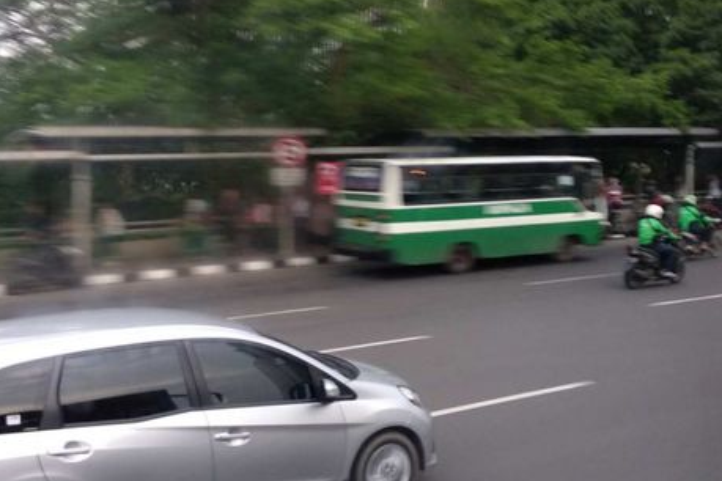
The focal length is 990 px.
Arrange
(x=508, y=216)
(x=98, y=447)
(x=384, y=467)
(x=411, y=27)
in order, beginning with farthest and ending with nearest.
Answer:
(x=508, y=216) > (x=411, y=27) > (x=384, y=467) > (x=98, y=447)

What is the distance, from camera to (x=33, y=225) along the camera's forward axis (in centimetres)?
595

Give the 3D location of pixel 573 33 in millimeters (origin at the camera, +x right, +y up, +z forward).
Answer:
(1039, 1014, 4937)

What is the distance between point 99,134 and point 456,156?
6.10 metres

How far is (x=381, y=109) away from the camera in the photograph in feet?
21.3

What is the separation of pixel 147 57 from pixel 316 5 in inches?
37.4

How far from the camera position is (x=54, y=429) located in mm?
3702

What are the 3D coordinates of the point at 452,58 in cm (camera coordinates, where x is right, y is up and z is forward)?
(54, 108, 597)

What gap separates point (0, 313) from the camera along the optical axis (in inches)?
197

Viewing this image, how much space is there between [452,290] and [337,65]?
5996 mm

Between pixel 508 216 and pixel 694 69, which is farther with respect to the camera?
pixel 508 216

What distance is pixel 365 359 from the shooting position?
7.20 meters

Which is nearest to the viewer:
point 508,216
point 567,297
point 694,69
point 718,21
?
point 718,21

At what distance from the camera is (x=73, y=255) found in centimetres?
620

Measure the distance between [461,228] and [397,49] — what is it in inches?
300

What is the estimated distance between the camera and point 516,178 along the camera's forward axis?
1263 cm

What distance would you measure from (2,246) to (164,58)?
61.7 inches

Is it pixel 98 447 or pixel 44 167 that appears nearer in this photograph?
pixel 98 447

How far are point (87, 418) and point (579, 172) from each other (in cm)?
829

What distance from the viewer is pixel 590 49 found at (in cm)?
485

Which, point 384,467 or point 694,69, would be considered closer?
point 694,69

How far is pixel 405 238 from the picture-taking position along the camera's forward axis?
12905mm

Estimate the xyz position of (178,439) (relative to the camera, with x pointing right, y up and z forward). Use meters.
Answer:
(-0.73, -0.80, 3.93)
